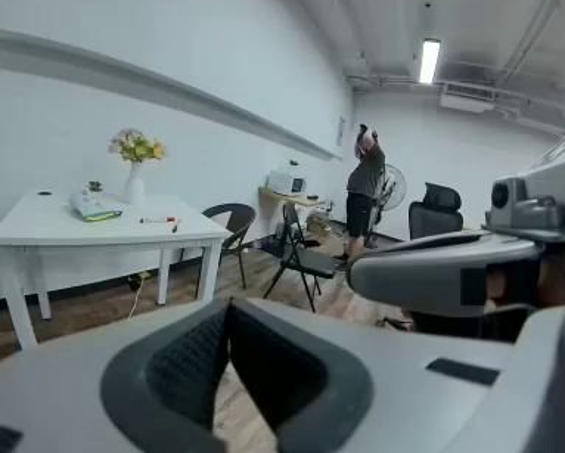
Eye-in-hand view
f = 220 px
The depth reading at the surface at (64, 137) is 72.1 centimetres.
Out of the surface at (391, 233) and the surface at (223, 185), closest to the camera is the surface at (223, 185).
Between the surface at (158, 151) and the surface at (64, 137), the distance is 57.5 centimetres.
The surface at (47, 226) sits 43.2 centimetres from the camera.
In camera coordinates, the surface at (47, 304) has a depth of 77.4 centimetres.
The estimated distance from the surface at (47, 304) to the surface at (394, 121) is 582.4 centimetres.
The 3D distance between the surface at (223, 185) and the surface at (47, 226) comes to 161.9 centimetres.
